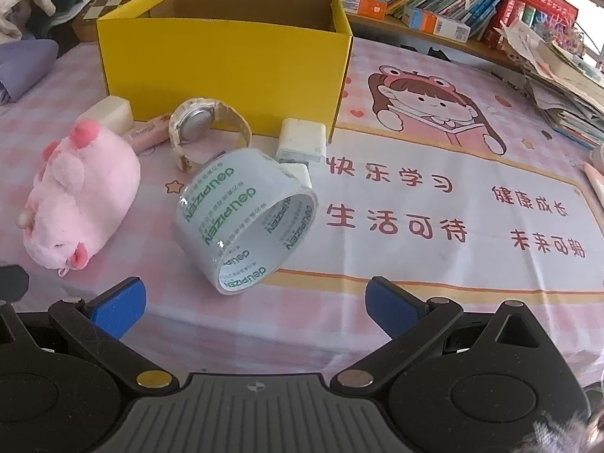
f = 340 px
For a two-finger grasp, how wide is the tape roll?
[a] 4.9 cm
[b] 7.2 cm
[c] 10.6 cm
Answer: b
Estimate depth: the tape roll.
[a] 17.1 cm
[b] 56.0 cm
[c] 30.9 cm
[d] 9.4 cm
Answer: a
